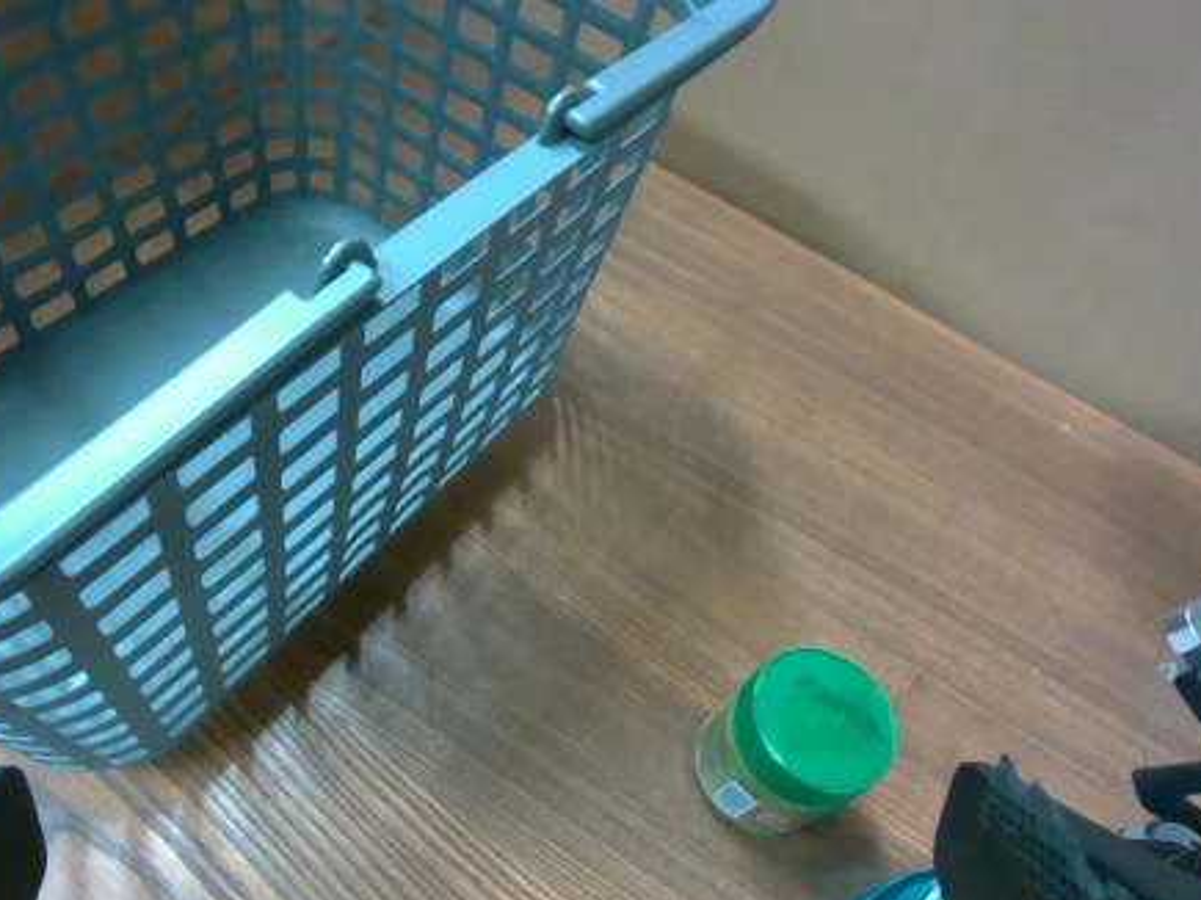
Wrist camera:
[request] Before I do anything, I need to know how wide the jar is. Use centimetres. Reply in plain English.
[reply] roughly 6.4 centimeters
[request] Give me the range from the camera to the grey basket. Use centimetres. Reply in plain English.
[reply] Depth: 54.6 centimeters.
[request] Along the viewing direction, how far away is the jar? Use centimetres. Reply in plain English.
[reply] Around 37.7 centimeters.
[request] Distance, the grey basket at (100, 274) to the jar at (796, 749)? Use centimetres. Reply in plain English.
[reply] My estimate is 47.2 centimeters.
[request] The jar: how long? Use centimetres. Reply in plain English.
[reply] Around 9.7 centimeters, longest side.
